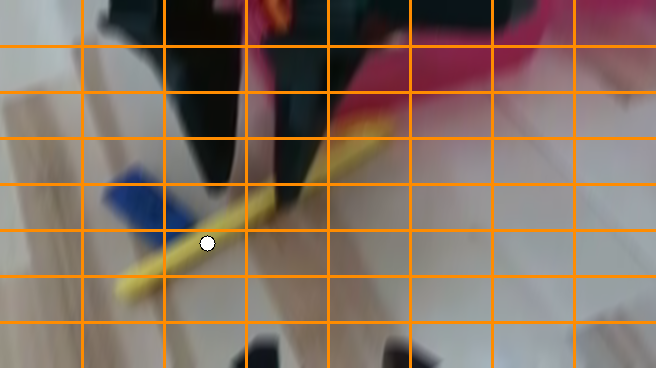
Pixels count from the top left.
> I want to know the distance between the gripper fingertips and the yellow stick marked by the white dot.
approximately 14.3 cm
